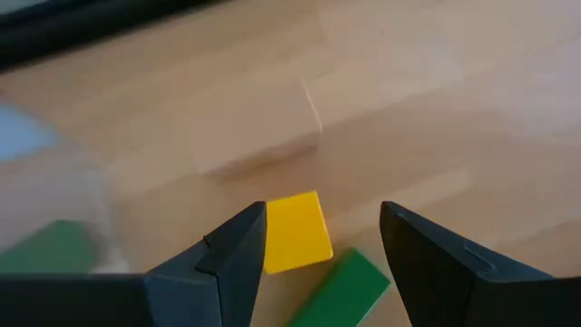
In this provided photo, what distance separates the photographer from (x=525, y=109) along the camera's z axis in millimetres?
167

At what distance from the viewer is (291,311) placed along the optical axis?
0.473 feet

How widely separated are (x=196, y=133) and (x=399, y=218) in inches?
3.85

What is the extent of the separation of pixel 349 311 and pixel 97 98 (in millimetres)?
172

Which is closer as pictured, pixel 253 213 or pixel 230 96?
pixel 253 213

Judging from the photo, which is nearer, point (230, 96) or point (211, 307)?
point (211, 307)

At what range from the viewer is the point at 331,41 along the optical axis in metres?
0.173

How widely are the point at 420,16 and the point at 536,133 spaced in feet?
0.313

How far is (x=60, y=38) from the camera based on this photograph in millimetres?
164

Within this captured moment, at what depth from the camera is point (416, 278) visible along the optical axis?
7.6 cm

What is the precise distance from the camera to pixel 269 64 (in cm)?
16.8

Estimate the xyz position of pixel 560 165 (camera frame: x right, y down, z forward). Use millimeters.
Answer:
(148, 0, 161)

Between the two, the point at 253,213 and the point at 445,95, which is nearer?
the point at 253,213

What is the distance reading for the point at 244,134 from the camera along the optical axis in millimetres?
134

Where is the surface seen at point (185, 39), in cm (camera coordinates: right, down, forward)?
(-6.2, -7.3, 16.9)

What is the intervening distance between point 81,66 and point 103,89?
1.9 cm

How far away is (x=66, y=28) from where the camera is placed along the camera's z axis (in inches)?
6.40

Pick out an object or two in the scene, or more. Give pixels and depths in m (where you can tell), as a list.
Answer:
- green block [344, 290]: 0.140 m
- tan block [259, 132]: 0.133 m
- yellow block [295, 231]
